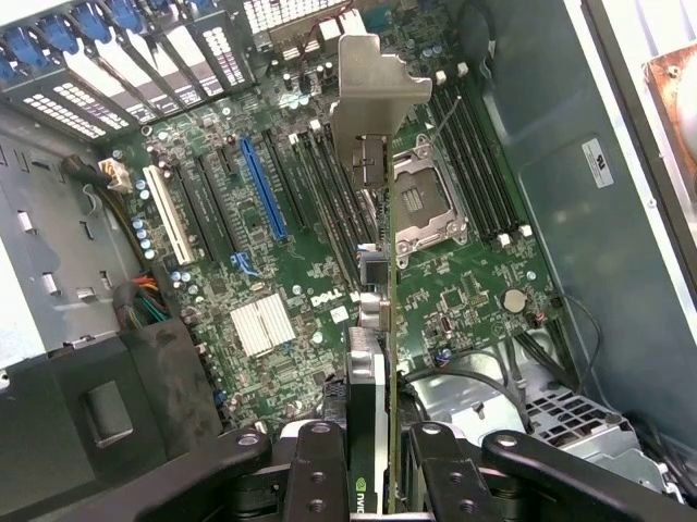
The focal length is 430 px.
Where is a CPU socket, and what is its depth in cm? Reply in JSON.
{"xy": [429, 207], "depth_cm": 37.1}
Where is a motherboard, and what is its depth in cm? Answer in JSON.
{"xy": [251, 212], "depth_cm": 36.8}
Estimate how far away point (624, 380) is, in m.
0.327
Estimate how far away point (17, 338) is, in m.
0.219
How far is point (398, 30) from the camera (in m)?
0.373
